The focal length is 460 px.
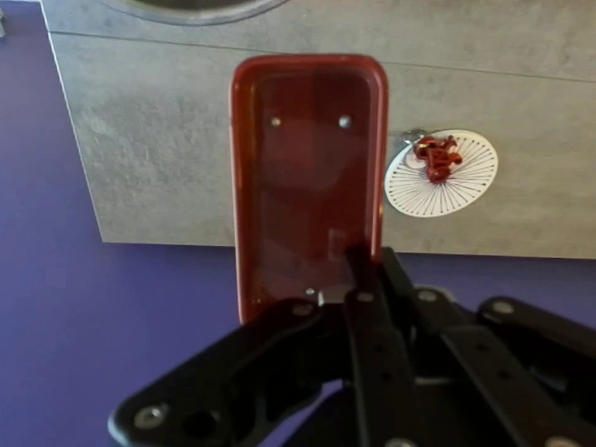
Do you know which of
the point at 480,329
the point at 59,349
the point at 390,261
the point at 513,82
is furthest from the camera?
the point at 59,349

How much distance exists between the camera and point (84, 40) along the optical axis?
31.7 centimetres

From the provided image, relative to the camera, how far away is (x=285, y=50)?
0.34 meters

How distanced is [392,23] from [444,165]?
0.464 ft

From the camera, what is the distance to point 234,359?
99 mm

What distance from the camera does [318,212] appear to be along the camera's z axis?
163mm

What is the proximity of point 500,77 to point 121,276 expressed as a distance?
0.41 m

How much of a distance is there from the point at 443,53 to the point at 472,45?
22 mm

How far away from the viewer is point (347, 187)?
16.0cm

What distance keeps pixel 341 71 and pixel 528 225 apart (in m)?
0.44

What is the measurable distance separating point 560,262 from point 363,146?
0.52m

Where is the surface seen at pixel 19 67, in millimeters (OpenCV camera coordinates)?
(-454, -254, 733)

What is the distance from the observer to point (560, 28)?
34.4 cm

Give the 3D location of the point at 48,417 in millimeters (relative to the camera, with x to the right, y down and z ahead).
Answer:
(-221, 172, 397)

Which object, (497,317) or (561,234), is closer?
(497,317)

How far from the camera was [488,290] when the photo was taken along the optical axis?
534 millimetres

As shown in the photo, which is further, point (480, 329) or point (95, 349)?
point (95, 349)

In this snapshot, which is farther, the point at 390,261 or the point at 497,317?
the point at 390,261

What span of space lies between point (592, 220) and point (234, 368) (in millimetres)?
534

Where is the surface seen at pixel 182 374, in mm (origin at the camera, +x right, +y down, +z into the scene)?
(-24, 32, 95)

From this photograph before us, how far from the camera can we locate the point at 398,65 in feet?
1.16

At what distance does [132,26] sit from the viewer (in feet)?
1.03

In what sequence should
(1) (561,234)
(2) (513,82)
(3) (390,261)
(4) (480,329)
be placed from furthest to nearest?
(1) (561,234), (2) (513,82), (3) (390,261), (4) (480,329)
